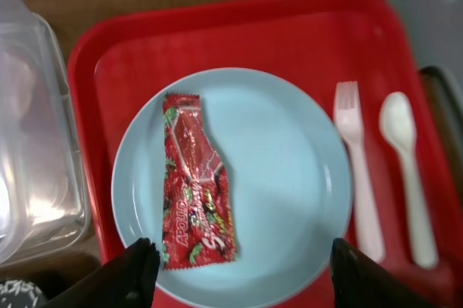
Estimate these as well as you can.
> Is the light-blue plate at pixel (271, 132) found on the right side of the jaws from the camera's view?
Yes
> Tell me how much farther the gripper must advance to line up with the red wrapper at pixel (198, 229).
About 94 millimetres
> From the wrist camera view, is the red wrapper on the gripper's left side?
Yes
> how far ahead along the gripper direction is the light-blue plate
About 154 millimetres
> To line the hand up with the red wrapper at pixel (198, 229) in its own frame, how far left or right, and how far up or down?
Left: 34 millimetres and down: 72 millimetres
